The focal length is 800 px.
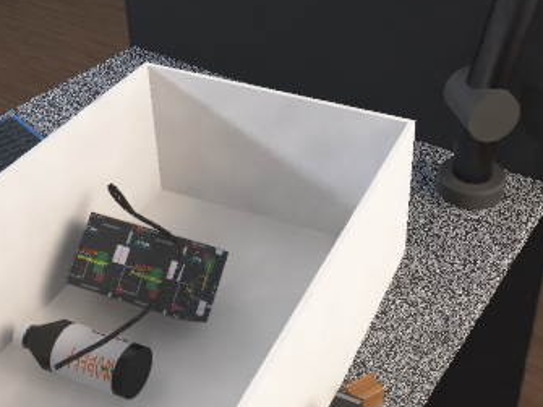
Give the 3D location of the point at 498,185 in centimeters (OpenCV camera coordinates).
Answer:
(34.6, -2.6, 120.5)

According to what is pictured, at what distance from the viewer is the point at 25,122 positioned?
4.756 ft

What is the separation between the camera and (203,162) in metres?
1.207

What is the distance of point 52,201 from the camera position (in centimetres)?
103.7

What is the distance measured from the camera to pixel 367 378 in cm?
94.1

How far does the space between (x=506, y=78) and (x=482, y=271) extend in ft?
0.895

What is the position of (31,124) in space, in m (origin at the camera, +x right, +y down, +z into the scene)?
(-0.414, -0.142, 1.445)

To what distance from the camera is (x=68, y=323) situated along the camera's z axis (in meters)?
0.984

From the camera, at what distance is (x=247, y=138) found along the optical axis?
114.3 cm

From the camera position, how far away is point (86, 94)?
1522mm

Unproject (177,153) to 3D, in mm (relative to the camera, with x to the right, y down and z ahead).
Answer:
(-138, -77, 1219)

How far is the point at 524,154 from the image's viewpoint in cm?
125.9

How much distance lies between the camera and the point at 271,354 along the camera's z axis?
2.357 ft
